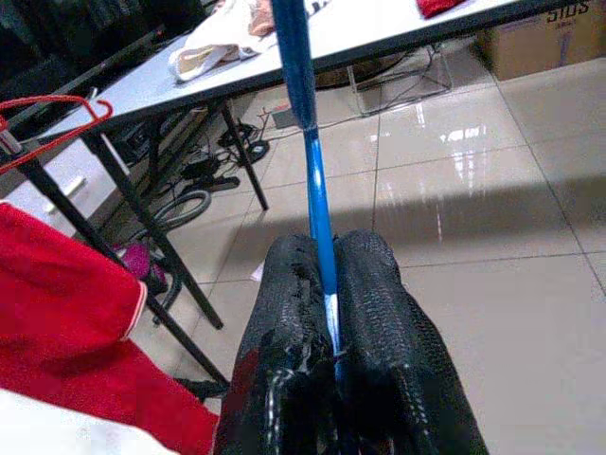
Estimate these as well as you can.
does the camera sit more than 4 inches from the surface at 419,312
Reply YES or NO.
NO
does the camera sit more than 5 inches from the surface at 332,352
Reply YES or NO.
NO
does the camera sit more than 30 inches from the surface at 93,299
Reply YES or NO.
NO
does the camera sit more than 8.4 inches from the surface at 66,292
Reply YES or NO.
YES
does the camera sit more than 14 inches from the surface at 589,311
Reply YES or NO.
YES
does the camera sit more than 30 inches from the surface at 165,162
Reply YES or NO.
YES
